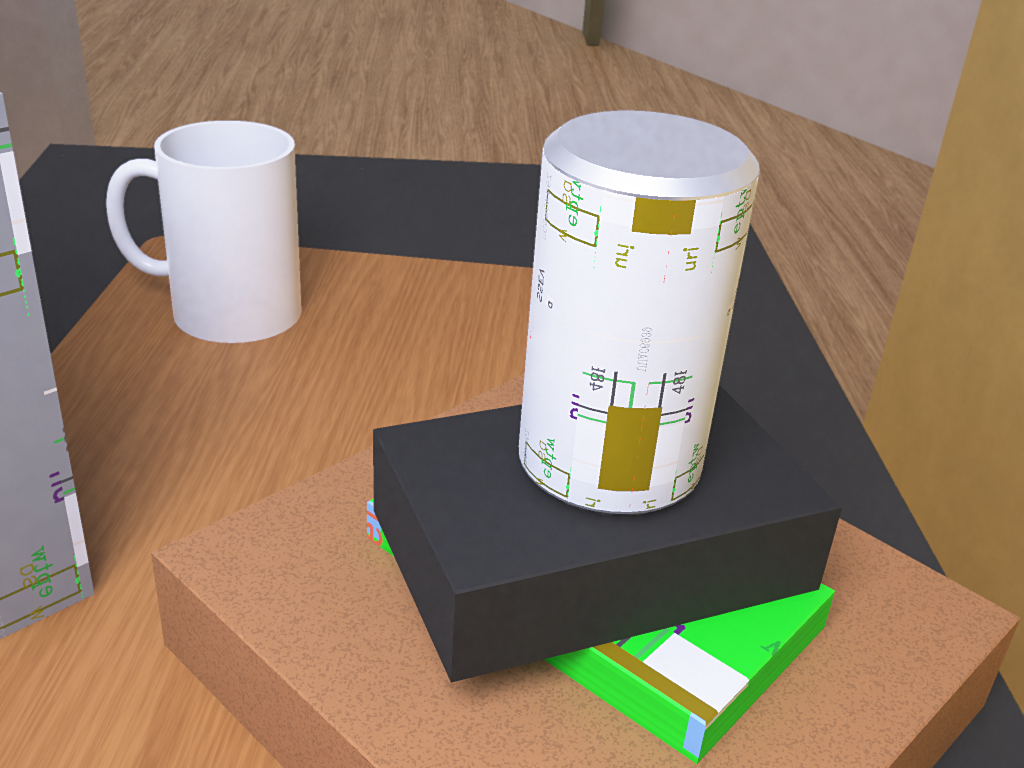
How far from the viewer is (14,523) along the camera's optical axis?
44.3 cm

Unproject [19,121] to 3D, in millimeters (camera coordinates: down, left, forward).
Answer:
(-494, 927, 2092)

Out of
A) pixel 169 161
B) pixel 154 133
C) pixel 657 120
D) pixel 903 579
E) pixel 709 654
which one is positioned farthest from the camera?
pixel 154 133

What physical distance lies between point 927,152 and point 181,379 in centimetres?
257.8

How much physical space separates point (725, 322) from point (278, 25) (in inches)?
137.26

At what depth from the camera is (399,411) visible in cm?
62.5

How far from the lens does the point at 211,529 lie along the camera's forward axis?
451 mm

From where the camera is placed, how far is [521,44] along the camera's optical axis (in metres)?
3.54

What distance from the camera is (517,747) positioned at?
0.37 meters

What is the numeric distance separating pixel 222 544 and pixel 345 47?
3165 mm

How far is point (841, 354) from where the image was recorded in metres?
1.97

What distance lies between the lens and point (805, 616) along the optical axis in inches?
15.79

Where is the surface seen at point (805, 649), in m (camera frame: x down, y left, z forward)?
(0.099, -0.110, 0.415)

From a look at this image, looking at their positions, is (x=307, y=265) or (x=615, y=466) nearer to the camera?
(x=615, y=466)

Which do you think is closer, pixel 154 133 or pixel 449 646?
pixel 449 646

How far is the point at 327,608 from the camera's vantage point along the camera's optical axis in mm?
418

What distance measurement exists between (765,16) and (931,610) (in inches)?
115.96
